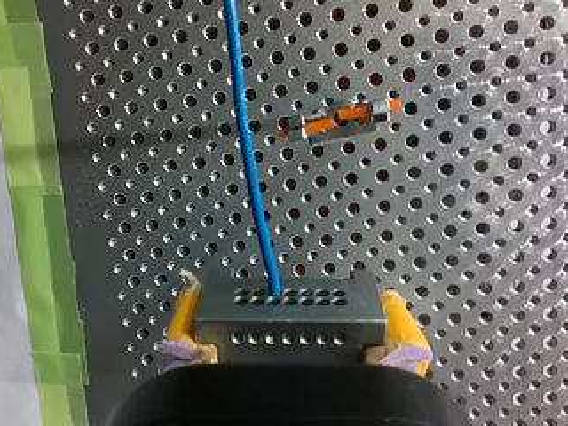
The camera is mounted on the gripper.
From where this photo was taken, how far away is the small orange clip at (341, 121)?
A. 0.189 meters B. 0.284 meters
A

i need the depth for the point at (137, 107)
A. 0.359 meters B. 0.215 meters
A

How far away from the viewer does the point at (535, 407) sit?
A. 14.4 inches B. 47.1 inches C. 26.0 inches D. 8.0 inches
A

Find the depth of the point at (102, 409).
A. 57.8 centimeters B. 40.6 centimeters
B

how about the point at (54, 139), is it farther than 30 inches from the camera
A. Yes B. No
B

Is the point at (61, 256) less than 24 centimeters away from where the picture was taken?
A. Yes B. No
B

